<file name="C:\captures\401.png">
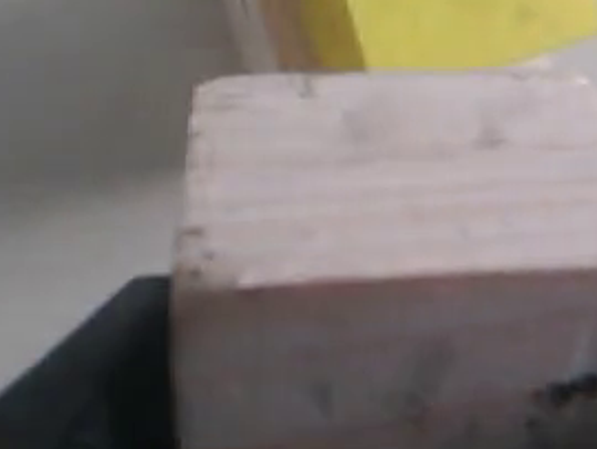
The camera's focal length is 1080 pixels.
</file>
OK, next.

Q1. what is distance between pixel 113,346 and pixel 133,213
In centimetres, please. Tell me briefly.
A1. About 26.8 cm.

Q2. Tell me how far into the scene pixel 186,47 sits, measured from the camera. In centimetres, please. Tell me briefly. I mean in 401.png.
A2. Looks like 37.1 cm.

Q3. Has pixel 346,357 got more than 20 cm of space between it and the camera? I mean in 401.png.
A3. no

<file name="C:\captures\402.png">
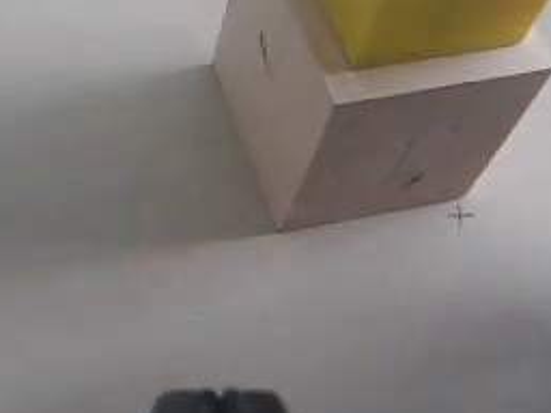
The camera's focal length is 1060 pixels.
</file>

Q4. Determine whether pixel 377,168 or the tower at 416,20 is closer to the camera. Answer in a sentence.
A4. The nearer one is the tower at 416,20.

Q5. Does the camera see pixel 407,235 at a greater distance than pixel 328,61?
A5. yes

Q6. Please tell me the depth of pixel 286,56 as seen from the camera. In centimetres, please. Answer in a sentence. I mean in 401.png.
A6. I'd say 29.8 cm.

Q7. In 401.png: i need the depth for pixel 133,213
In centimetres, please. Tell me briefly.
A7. Looks like 37.3 cm.

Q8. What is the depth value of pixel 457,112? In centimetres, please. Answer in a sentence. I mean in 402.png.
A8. The camera is 34.5 cm from pixel 457,112.

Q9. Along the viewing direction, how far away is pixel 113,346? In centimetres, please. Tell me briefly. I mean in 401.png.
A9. Maybe 10.7 cm.

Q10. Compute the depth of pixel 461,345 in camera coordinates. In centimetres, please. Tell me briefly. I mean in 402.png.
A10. Depth: 37.2 cm.

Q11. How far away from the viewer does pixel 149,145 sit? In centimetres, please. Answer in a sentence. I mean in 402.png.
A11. It's about 38.8 cm away.

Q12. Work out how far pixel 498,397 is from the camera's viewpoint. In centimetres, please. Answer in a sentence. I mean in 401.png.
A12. I'd estimate 9.6 cm.

